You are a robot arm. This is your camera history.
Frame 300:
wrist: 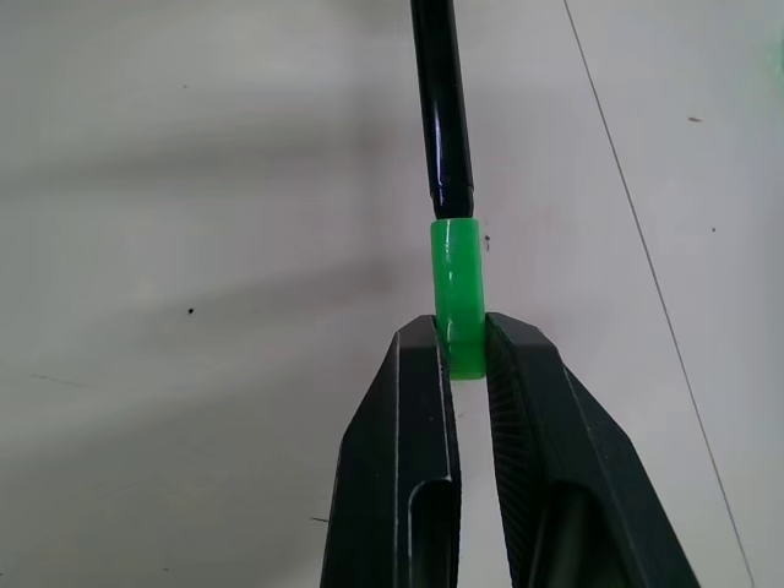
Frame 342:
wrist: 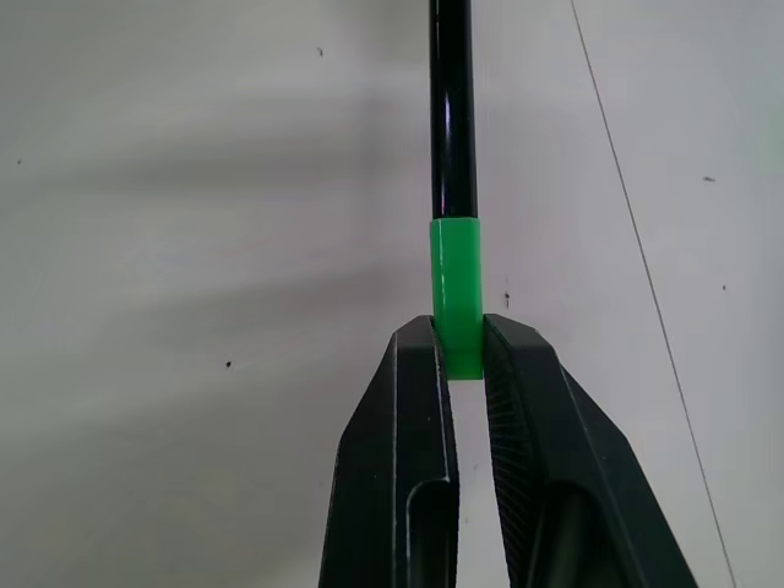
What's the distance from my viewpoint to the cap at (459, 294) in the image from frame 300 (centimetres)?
10

